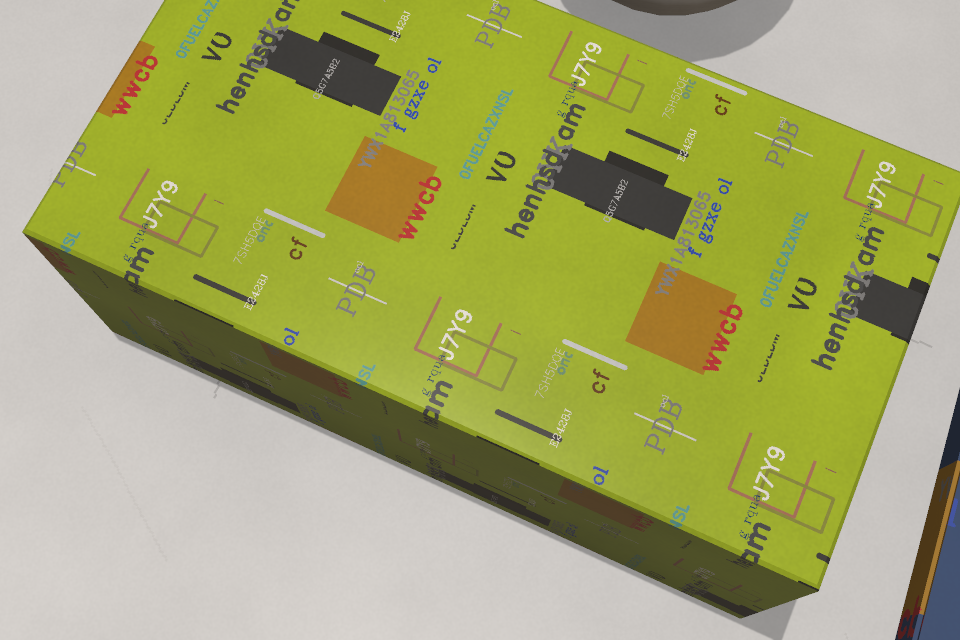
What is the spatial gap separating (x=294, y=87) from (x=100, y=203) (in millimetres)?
43

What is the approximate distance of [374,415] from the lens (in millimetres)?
247

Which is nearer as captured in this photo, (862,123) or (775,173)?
(775,173)

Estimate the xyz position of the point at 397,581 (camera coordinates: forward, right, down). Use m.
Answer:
(0.279, -0.018, 0.059)

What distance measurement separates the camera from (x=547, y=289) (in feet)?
0.758

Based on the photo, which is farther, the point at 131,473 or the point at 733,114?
the point at 131,473

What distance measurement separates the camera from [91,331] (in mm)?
295

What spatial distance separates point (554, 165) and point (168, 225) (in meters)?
0.074

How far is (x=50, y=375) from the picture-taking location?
29.2 cm

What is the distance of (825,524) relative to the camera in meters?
0.219

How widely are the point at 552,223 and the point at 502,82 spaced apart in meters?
0.031

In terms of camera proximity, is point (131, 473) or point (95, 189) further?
point (131, 473)

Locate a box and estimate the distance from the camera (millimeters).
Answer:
(517, 266), 232 millimeters

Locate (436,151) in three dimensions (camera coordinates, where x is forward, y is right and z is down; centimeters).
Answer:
(23.9, -0.8, -3.2)

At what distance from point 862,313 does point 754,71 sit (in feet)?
0.355

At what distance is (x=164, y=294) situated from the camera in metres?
0.230

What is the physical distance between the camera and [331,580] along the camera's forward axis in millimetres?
279

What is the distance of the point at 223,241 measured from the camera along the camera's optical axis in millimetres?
233
